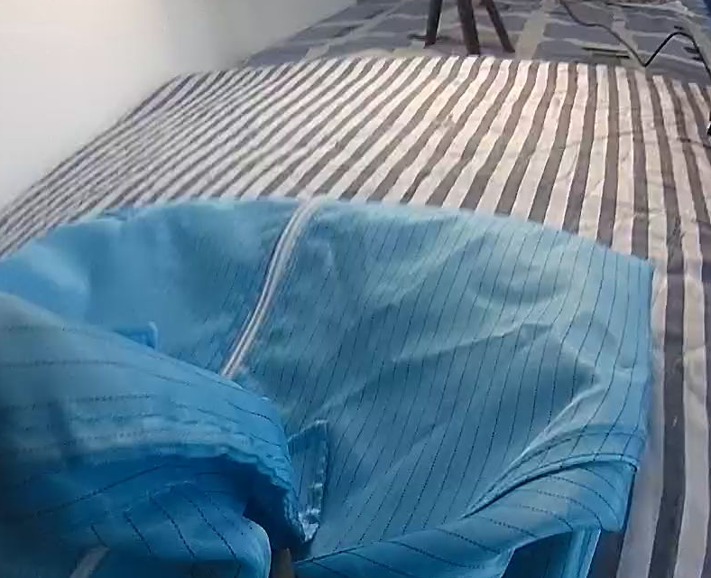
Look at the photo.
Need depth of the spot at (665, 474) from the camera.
7.8 in
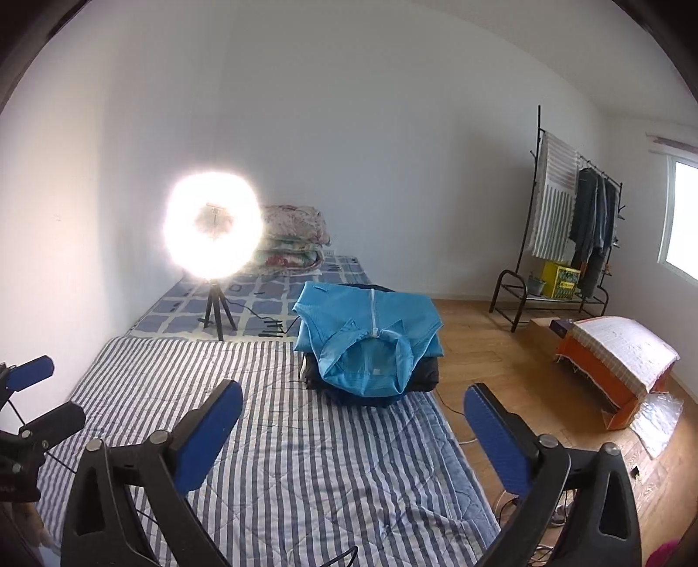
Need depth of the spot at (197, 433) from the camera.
2.9 in
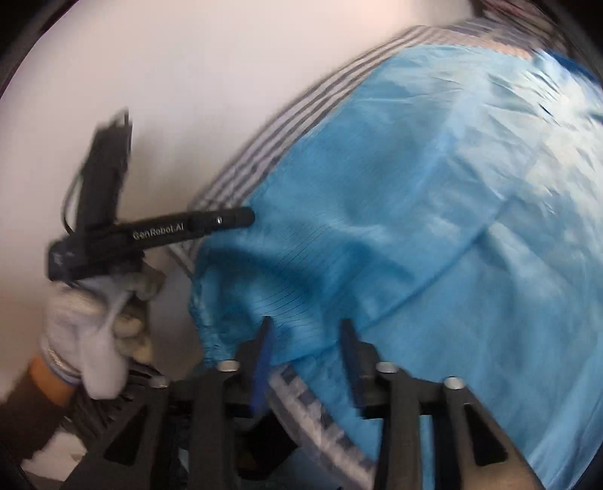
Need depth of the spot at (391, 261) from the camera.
6.5 in
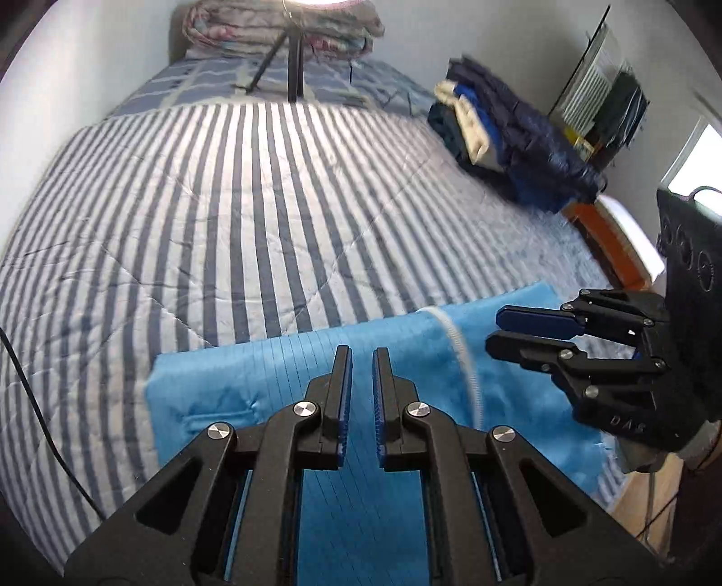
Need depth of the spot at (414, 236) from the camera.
10.9 in
